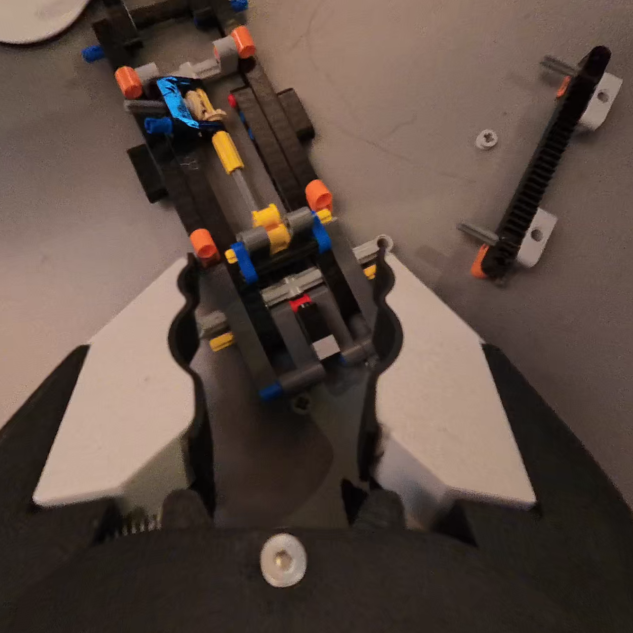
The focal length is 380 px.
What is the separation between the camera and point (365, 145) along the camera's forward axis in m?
0.161

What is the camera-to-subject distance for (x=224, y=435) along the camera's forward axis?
147 millimetres

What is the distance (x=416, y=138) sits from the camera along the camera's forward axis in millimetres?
164

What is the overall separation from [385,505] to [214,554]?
0.026 m

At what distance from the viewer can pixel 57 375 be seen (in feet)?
0.256

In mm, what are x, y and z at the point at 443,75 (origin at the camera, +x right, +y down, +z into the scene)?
(55, -107, 167)

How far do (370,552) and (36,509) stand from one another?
5.0 centimetres

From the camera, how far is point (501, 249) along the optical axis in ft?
0.493

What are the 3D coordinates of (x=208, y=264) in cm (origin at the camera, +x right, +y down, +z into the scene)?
(-4.1, -2.0, 13.9)

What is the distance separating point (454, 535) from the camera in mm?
66

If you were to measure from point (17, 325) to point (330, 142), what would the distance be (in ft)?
0.479

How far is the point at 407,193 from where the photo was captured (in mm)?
162

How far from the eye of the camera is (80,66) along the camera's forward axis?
0.149 m

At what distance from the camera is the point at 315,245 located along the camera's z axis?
139mm

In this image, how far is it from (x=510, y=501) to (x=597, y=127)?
16.1 cm

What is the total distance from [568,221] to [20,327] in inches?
8.97

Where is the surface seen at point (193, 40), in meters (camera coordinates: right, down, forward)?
(-0.054, -0.121, 0.155)
